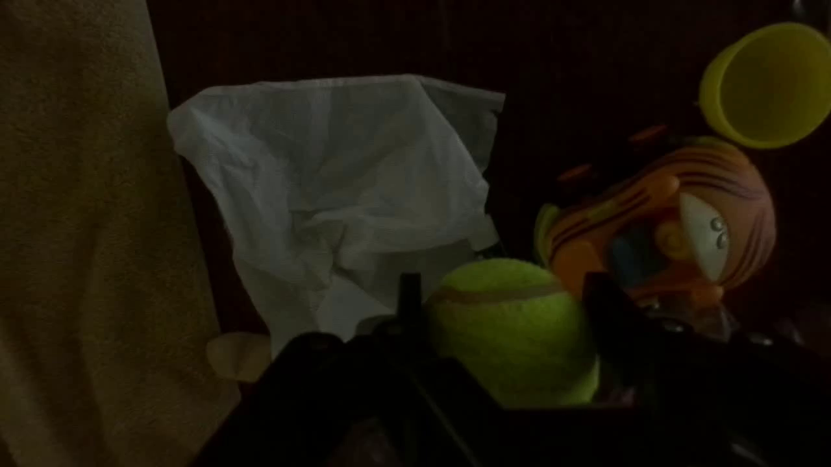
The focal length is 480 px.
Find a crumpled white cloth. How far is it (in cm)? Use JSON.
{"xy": [351, 176], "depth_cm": 28.7}
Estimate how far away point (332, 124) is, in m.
0.283
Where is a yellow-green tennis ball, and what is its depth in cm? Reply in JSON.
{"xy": [509, 334], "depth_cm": 14.0}
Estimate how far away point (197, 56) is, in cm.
28.5
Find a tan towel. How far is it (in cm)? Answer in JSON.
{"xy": [85, 226], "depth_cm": 30.4}
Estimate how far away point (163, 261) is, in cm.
31.0
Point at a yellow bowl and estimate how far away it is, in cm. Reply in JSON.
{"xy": [767, 88], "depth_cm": 25.6}
